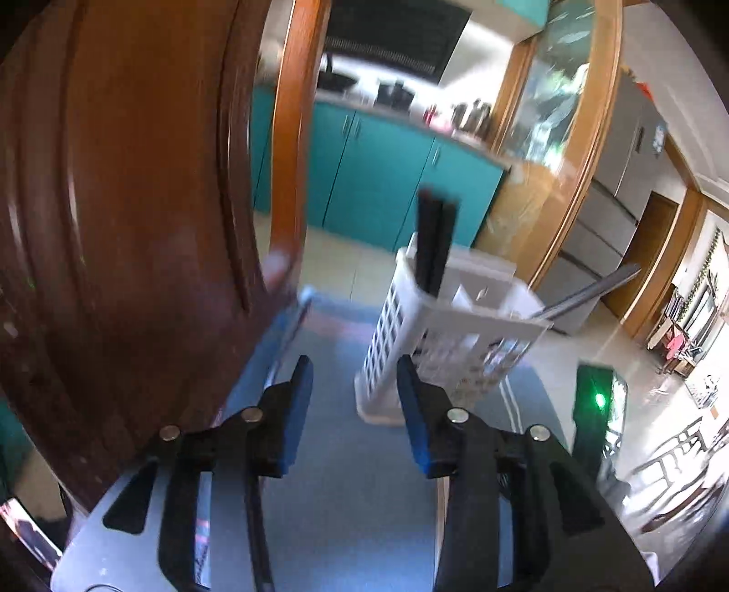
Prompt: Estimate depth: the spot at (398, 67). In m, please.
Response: Judging by eye, the spot at (398, 67) is 1.3 meters from the camera.

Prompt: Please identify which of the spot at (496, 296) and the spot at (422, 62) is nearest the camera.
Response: In this photo, of the spot at (496, 296) and the spot at (422, 62), the one closer to the camera is the spot at (496, 296).

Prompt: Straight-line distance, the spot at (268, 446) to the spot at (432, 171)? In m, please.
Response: Straight-line distance, the spot at (268, 446) to the spot at (432, 171): 1.5 meters.

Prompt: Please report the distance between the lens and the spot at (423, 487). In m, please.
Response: The spot at (423, 487) appears at a camera distance of 0.2 meters.

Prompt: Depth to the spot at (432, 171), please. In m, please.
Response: Measured from the camera, the spot at (432, 171) is 1.3 meters away.

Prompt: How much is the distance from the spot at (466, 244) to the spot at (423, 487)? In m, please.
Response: The spot at (466, 244) and the spot at (423, 487) are 1.5 meters apart.

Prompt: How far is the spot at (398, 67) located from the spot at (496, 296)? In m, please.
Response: The spot at (398, 67) and the spot at (496, 296) are 1.8 meters apart.

